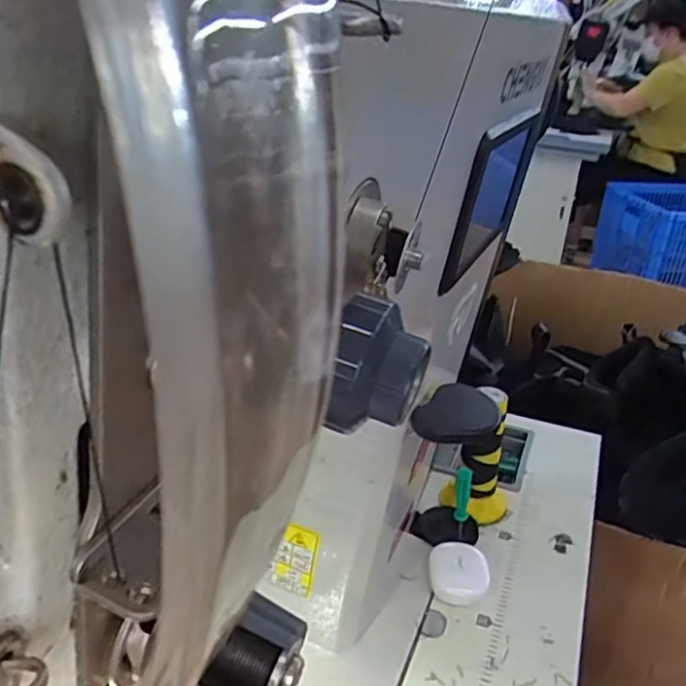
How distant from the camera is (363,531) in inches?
15.90

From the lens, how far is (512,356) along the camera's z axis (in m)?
1.500

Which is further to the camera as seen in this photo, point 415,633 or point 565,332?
point 565,332

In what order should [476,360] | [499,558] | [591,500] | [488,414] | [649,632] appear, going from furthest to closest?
1. [476,360]
2. [649,632]
3. [591,500]
4. [499,558]
5. [488,414]

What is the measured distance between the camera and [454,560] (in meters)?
0.526

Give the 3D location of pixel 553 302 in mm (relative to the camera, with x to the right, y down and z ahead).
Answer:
(453, -87, 1402)

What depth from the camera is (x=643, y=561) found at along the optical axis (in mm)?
679

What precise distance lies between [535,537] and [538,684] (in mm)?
145

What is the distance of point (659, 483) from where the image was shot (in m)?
0.749

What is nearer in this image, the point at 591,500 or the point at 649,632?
the point at 591,500

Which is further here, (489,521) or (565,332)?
(565,332)

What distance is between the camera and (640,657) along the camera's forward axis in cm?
73.9

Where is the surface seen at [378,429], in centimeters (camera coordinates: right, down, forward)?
(2.1, 5.2, 38.8)

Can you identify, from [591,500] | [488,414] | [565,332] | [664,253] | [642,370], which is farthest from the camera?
[664,253]

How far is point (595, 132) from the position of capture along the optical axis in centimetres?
262.7

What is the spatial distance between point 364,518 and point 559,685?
19.8 cm

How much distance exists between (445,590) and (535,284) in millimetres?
959

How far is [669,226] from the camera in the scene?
2245 mm

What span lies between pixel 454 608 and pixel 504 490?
0.165m

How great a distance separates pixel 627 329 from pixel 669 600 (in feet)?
1.459

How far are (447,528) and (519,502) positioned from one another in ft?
0.350

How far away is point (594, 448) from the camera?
0.705 meters

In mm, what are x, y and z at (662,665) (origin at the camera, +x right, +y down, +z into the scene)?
(359, 362, 733)
